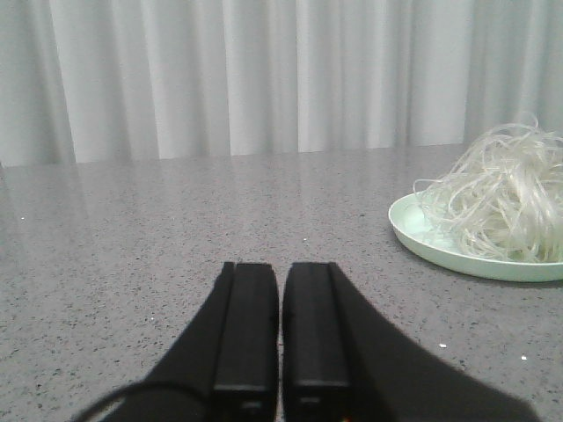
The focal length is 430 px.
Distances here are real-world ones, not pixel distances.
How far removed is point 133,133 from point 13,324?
56.2 cm

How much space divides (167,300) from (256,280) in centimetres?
24.5

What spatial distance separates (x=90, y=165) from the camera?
792 mm

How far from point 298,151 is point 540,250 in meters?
0.532

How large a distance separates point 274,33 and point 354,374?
0.761 m

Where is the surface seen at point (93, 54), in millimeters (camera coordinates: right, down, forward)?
(-334, -244, 771)

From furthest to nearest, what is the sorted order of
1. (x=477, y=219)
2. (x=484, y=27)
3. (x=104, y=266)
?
(x=484, y=27)
(x=104, y=266)
(x=477, y=219)

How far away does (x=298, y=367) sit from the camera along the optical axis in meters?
0.078

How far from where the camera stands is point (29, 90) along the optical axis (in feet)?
2.606

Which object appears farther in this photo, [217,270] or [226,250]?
[226,250]

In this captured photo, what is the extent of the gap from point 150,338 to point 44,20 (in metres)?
0.706

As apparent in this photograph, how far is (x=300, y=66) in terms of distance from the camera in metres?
0.768

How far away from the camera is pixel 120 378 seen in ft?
0.817

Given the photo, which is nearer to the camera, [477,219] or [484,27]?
[477,219]

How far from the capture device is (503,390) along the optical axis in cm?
22.3

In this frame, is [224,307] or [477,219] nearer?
[224,307]

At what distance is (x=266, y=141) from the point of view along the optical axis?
0.820m

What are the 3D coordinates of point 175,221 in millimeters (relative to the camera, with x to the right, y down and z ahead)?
(-121, 34, 490)

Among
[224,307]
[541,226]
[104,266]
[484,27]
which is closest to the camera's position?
[224,307]

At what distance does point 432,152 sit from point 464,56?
0.593ft

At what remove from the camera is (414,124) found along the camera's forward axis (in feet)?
2.693

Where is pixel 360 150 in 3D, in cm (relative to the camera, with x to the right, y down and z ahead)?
(14.3, -7.5, 79.2)

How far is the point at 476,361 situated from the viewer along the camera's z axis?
0.805ft
